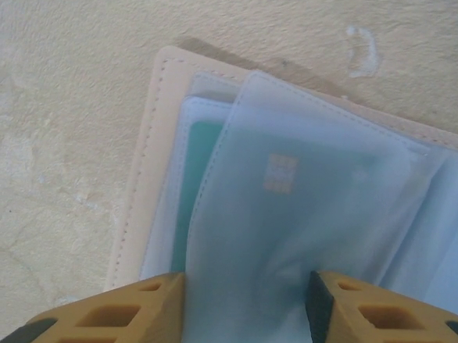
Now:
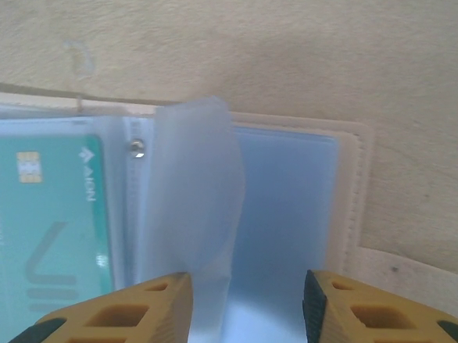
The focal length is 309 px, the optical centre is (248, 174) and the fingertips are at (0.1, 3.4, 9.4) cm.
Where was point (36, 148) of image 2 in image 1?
[297, 152]
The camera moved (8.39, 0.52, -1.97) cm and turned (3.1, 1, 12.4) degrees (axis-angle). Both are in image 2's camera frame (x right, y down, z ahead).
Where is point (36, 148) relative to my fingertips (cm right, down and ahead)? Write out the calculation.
Same point in image 1: (297, 152)
Lens distortion: small
With the camera's turn undone = (297, 152) rotated by (-3.1, -1, -12.4) degrees = (287, 159)
Parallax in x = 287 − 36 = 251 px
Pixels from centre = 287 − 248 = 39 px
Depth = (focal length × move right − pixels from centre × move ahead) ÷ parallax = (309 × 8.39 − 39 × (-1.97)) ÷ 251 = (2592.51 − (-76.83)) ÷ 251 = 2669.34 ÷ 251 = 10.6 cm
Right of the camera = (x − centre x) × depth ÷ focal length = (36 − 248) × 10.6 ÷ 309 = -7.3 cm
Down from the camera = (y − centre y) × depth ÷ focal length = (148 − 174) × 10.6 ÷ 309 = -0.9 cm
Offset = (right, down, depth) − fingertips = (-7.3, -0.9, 10.6) − (0.1, 3.4, 9.4) = (-7.4, -4.3, 1.2) cm
Between the fingers? no
